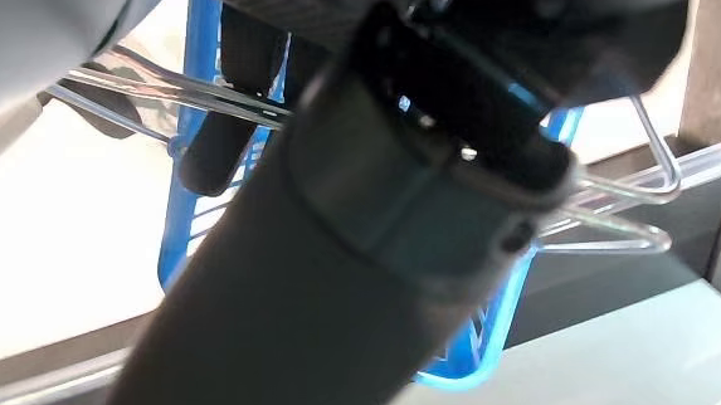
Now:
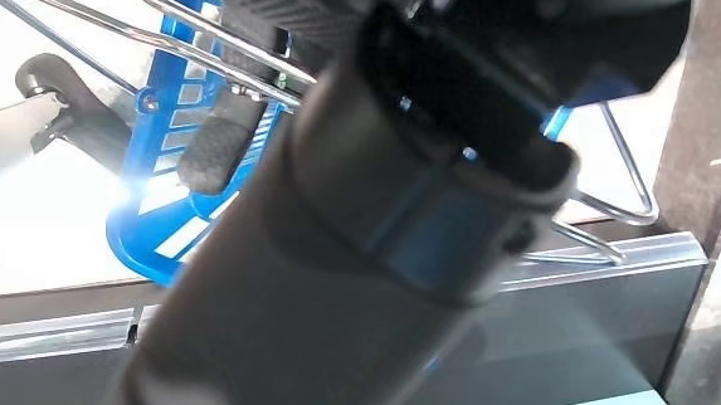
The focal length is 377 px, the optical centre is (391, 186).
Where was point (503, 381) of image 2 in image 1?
[574, 296]
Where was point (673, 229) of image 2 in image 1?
[705, 143]
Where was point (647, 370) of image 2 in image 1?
[694, 265]
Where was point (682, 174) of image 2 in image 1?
[708, 95]
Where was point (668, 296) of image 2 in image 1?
[707, 201]
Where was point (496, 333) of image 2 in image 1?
[565, 260]
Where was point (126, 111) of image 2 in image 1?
hidden
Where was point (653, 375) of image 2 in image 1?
[700, 268]
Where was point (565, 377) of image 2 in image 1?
[624, 284]
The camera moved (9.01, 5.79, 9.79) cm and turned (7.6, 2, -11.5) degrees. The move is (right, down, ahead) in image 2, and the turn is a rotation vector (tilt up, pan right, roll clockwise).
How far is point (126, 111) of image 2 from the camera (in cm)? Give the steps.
In image 1: hidden, so can't triangulate
Estimated depth ~ 48.7 cm
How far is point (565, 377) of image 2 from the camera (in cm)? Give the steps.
In image 1: (624, 284)
Lens distortion: small
Corrected for the turn = (624, 284) rotated by (-7.6, -2, 11.5) degrees = (588, 382)
Parallax in x = 588 - 565 = 23 px
Pixels from centre = 588 - 391 = 197 px
Depth = (focal length * move right - pixels from centre * move ahead) / parallax = (377 * 9.01 - 197 * 9.79) / 23 = (3396.77 - 1928.63) / 23 = 1468.14 / 23 = 63.8 cm
